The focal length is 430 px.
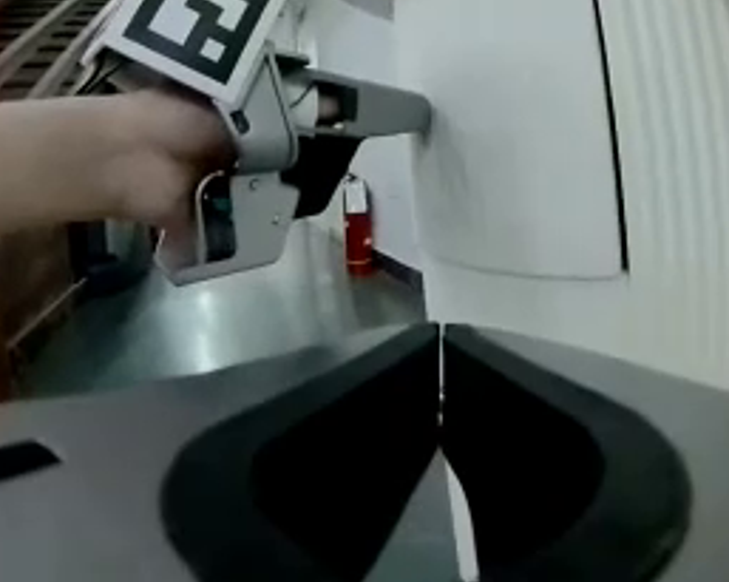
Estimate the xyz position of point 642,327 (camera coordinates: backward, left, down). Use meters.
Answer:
(-0.215, -0.148, 0.030)

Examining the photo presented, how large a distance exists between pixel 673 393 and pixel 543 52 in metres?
0.194

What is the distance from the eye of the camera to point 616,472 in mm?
55

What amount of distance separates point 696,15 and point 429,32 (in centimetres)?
17.1

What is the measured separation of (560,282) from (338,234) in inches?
104.25

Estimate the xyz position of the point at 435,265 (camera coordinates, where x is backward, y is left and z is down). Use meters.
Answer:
(-0.331, -0.053, -0.018)

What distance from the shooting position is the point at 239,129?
191 mm

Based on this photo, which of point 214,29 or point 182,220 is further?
point 182,220

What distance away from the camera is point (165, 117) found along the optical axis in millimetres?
193

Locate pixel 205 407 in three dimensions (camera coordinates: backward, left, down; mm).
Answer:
(-82, 28, 22)

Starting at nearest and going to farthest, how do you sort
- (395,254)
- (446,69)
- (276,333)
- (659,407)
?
(659,407)
(446,69)
(276,333)
(395,254)

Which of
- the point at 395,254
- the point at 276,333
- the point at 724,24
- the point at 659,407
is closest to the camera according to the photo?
the point at 659,407

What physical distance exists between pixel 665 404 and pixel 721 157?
0.603ft

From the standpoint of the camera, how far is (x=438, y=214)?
30.0 cm

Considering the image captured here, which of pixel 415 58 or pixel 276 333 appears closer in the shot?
pixel 415 58

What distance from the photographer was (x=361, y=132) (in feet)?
0.770

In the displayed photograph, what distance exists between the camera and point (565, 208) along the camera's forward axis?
0.216 meters

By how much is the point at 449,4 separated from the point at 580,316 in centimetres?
21.0

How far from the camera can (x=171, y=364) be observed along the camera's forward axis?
1392mm

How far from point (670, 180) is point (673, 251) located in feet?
0.126

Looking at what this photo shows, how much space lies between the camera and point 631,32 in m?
0.162

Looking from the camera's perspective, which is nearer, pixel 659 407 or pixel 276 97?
pixel 659 407

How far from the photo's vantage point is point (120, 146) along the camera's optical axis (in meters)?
0.193
